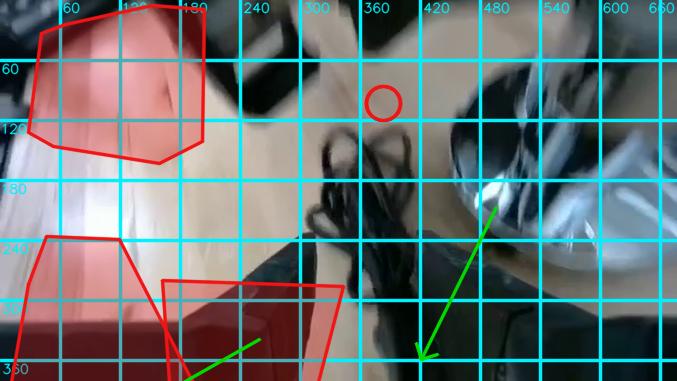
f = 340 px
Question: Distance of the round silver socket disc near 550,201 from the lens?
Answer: ~129 millimetres

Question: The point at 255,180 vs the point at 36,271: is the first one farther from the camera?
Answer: no

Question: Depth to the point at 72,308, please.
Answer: ~220 millimetres

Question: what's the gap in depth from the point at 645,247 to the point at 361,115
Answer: ~86 millimetres

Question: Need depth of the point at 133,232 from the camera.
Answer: ~232 millimetres

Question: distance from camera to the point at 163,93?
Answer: ~296 millimetres

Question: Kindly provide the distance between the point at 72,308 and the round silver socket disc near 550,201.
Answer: ~276 millimetres

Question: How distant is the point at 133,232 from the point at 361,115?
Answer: ~170 millimetres

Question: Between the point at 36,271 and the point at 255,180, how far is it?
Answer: ~185 millimetres

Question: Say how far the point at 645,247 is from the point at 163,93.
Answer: ~330 millimetres

